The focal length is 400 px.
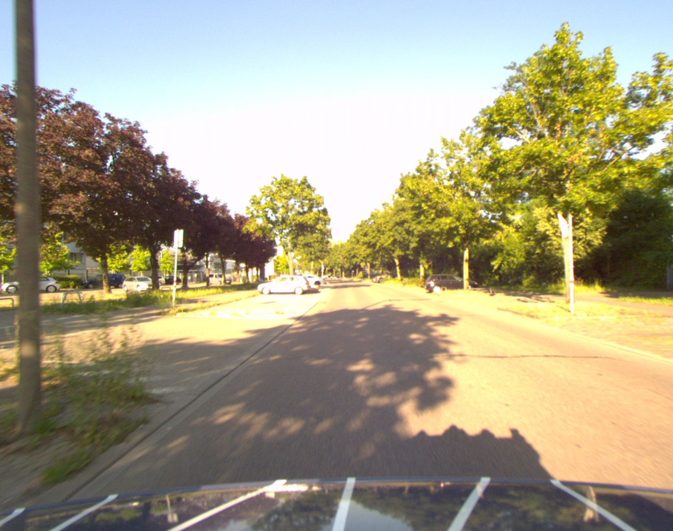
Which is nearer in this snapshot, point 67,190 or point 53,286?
point 67,190

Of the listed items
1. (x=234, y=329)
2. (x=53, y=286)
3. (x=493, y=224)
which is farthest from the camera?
(x=53, y=286)

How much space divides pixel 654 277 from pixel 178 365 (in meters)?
28.5

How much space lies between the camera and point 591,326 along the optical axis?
38.0ft

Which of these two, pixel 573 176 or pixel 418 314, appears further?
pixel 418 314

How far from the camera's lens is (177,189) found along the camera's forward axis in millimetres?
32165

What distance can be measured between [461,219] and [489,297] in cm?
586

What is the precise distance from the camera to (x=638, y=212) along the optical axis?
27.6m

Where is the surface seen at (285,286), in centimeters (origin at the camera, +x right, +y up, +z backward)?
(-384, -161, -3032)

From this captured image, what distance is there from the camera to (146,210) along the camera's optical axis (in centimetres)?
2739

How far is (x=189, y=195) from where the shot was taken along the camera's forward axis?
39004mm

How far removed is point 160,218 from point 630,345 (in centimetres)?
2673

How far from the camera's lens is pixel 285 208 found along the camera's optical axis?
106 ft

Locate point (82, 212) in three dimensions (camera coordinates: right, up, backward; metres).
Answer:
(-12.31, 2.53, -19.90)

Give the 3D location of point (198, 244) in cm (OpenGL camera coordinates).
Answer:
(-1365, 204, -4004)

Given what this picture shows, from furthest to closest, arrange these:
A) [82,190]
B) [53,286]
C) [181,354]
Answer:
[53,286] → [82,190] → [181,354]

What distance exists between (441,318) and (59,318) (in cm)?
1344

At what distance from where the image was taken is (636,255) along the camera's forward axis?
1030 inches

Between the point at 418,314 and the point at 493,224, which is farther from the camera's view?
the point at 493,224

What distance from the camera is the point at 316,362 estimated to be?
24.8 ft

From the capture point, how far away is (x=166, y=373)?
6.92 metres

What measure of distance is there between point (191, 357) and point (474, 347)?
6.06m

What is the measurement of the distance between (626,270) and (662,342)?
22.2 meters
